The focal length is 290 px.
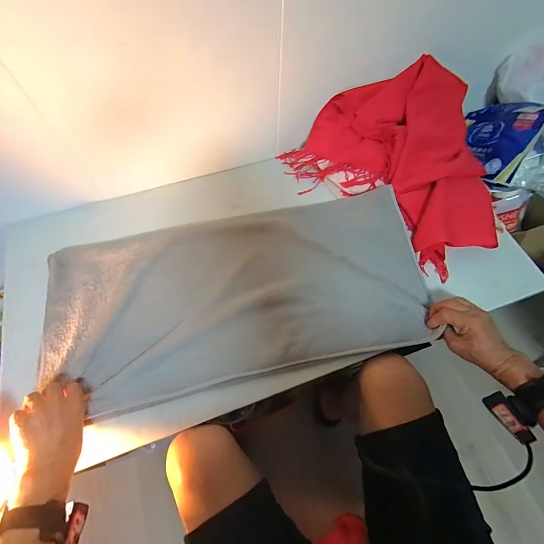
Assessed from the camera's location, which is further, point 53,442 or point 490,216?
point 490,216

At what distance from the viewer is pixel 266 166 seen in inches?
27.15

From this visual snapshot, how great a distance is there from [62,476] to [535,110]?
39.58 inches

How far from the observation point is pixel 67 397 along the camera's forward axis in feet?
1.376

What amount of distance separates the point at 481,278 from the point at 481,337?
0.599ft

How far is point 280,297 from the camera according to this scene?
1.766 ft

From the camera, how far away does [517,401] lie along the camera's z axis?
0.424m

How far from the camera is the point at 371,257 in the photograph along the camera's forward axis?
0.565 meters

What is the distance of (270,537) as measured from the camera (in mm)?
438

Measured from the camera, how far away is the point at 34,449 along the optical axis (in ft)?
1.175

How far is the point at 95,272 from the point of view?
0.545 m

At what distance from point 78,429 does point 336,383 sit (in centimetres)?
65.1

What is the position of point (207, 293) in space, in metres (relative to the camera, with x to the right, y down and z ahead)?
(-0.119, 0.040, 0.540)

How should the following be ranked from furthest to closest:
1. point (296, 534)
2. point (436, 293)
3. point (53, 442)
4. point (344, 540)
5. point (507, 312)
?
point (507, 312) → point (344, 540) → point (436, 293) → point (296, 534) → point (53, 442)

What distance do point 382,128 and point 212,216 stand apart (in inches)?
16.83

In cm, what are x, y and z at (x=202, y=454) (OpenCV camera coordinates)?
(-9.8, 25.7, 41.3)

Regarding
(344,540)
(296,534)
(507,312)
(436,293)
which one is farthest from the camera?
(507,312)

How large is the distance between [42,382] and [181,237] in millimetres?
320

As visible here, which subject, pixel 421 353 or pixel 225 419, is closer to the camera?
pixel 225 419

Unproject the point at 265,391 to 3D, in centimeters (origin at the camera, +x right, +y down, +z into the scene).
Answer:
(-1.1, 19.7, 48.4)

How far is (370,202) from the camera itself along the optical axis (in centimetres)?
58.5

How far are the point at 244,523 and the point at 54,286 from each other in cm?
50.4
